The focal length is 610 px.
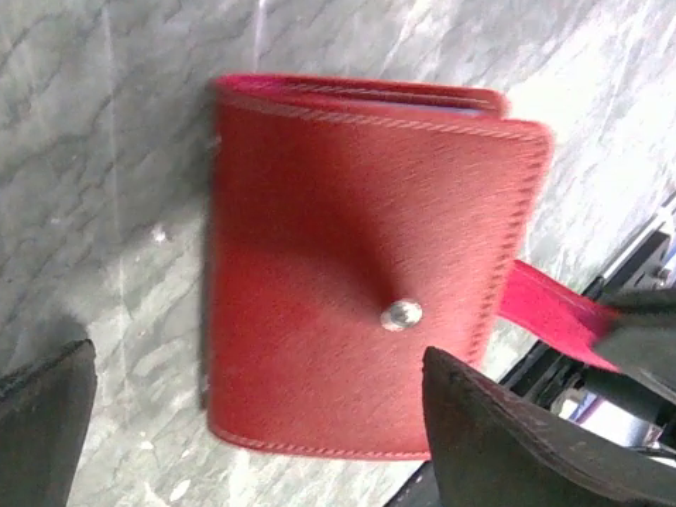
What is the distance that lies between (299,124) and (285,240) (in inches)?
1.14

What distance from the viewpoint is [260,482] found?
22.7 cm

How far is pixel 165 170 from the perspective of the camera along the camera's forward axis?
146 millimetres

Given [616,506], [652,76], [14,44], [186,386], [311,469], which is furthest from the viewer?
[652,76]

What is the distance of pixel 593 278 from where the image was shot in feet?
1.361

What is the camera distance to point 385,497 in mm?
318

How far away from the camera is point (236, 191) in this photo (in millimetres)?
149

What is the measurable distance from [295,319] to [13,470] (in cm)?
7.9

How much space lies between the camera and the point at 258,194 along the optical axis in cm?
14.7

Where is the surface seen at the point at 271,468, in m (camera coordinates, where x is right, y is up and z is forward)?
(-0.026, -0.083, 0.229)

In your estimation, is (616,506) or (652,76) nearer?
(616,506)

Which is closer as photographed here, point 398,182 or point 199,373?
point 398,182

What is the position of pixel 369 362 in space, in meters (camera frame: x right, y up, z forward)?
(0.008, -0.030, 0.166)

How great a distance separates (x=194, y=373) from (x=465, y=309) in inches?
3.19

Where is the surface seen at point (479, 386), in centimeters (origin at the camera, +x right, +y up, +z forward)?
(2.6, -2.5, 11.4)

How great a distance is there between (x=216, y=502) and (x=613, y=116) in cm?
27.1

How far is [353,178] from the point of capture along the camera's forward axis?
5.66 inches

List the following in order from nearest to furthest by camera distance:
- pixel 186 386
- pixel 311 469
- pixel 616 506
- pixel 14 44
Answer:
1. pixel 616 506
2. pixel 14 44
3. pixel 186 386
4. pixel 311 469

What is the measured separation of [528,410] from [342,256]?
0.206 ft

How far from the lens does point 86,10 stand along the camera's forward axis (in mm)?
119

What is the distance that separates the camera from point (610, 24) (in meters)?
0.287

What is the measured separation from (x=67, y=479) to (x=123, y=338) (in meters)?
0.040

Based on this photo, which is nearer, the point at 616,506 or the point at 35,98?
the point at 616,506
